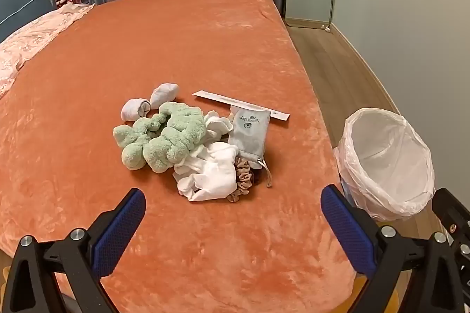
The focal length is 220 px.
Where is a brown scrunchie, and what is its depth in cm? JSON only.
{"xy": [245, 180], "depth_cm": 32.4}
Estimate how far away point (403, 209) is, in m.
0.26
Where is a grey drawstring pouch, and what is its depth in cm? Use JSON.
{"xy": [251, 125], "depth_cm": 34.7}
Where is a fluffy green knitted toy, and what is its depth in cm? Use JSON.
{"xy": [177, 141], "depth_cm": 31.0}
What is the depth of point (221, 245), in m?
0.29
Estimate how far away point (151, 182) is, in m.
0.36
